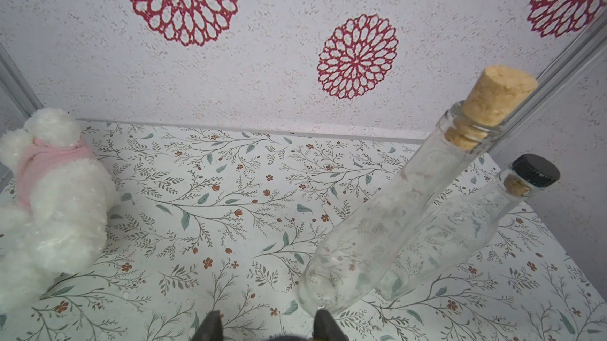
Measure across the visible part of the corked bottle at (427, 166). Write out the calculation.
True size ≈ 33.3 cm
Edge pixels: (308, 312), (510, 67)
Apparent size = √((510 - 308)² + (312 - 67)²) = 318 px
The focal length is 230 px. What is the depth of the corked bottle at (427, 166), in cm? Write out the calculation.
Distance = focal length · true size / apparent size = 230 · 33.3 / 318 = 24.1 cm
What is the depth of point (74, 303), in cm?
33.9
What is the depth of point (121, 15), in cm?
43.4
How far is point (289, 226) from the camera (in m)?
0.45
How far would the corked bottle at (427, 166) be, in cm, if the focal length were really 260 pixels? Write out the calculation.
Distance = focal length · true size / apparent size = 260 · 33.3 / 318 = 27.2 cm
